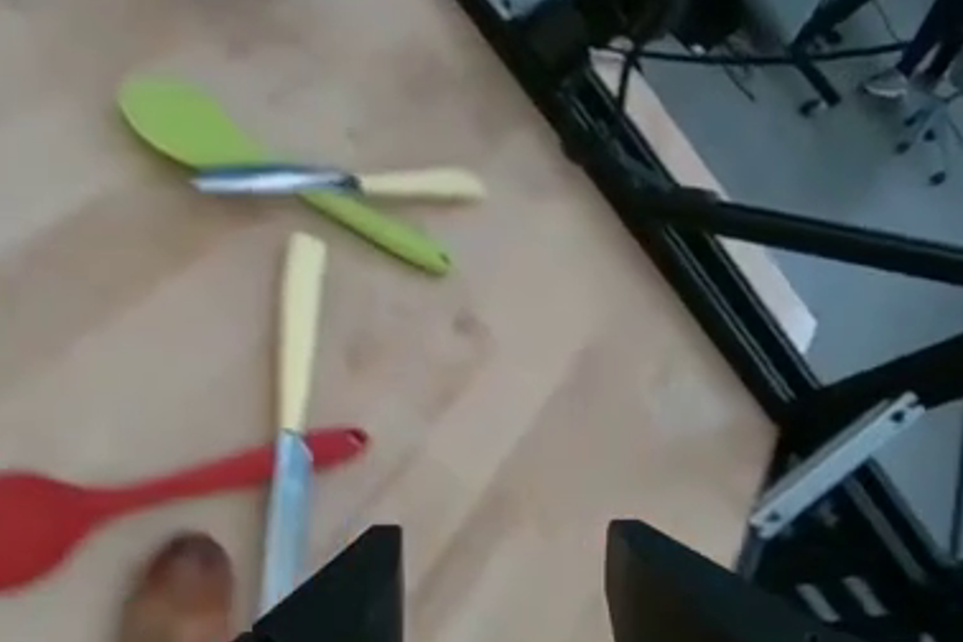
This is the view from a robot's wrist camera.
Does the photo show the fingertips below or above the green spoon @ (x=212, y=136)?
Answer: The fingertips appear below the green spoon @ (x=212, y=136) in the photo.
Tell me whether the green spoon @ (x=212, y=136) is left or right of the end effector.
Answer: The green spoon @ (x=212, y=136)? left.
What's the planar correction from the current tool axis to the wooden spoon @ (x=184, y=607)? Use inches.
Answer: Shift 4.0 in to the left and 4.9 in down.
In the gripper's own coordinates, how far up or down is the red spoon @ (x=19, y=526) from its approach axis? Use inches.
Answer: The up/down move of the end effector in its own frame that lines it up with the red spoon @ (x=19, y=526) is 3.5 in down.
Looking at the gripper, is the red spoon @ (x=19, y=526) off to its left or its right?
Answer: Easy: left.
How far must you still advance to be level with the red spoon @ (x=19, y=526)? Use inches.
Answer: Something like 6.8 in.
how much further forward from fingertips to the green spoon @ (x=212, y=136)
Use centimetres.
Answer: 33.4 cm along the approach axis.
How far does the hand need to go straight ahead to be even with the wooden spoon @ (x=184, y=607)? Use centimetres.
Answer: 17.4 cm from the fingertips.
